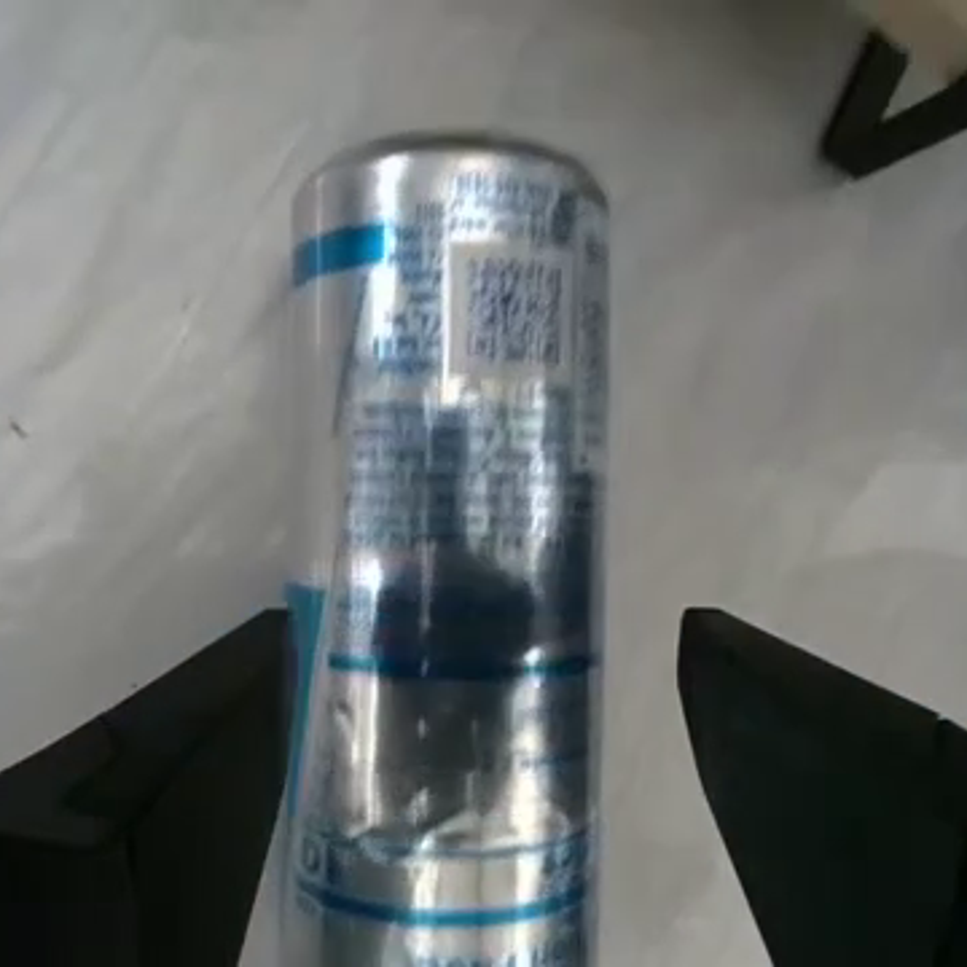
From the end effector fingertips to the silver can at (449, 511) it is 0.018 meters.
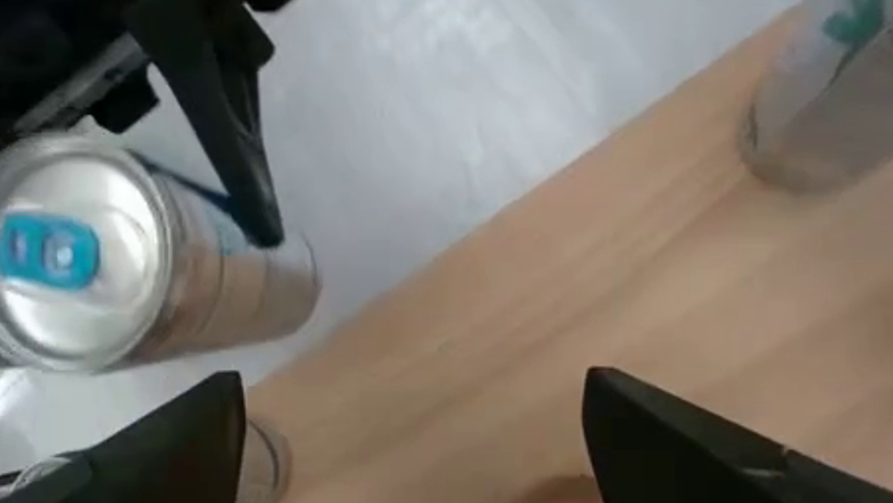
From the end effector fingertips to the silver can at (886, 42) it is 0.154 meters.
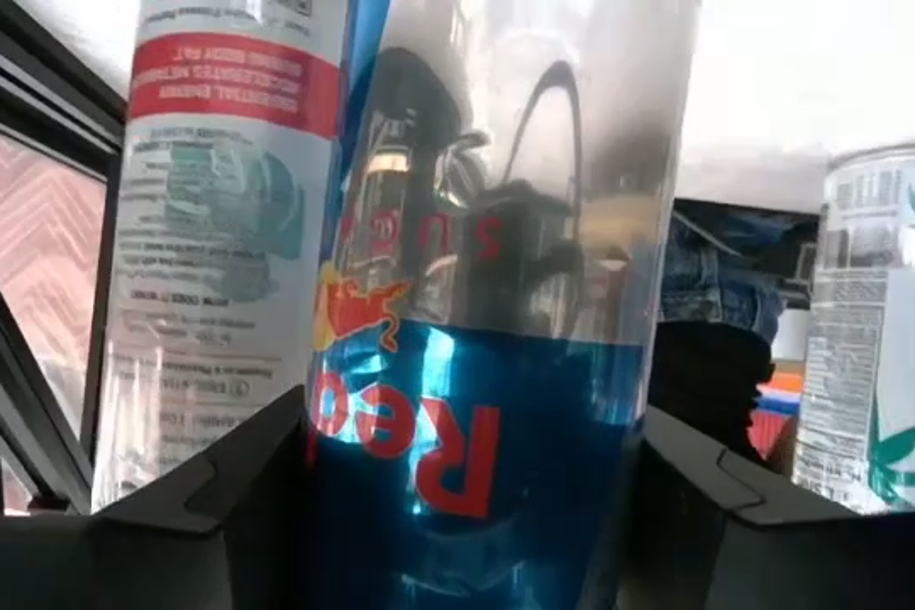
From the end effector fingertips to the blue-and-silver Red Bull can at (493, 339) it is 0.049 meters.
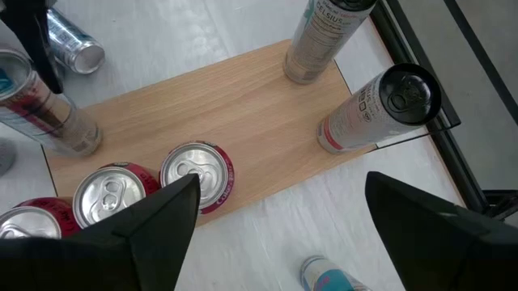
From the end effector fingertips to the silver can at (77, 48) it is 0.366 meters.
